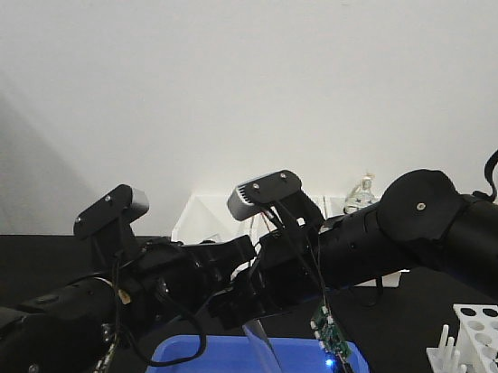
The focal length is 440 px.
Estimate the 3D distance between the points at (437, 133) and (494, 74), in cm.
16.2
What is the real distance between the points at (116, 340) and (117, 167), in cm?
82.1
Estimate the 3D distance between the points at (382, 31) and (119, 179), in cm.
67.4
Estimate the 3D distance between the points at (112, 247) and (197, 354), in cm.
41.7
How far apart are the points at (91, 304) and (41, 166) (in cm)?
88.5
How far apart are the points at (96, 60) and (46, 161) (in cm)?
27.0
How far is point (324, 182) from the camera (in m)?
1.04
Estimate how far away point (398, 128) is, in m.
0.98
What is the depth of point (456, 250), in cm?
28.1
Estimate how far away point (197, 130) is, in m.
0.99
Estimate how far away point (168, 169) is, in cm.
102.6
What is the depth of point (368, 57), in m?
0.93
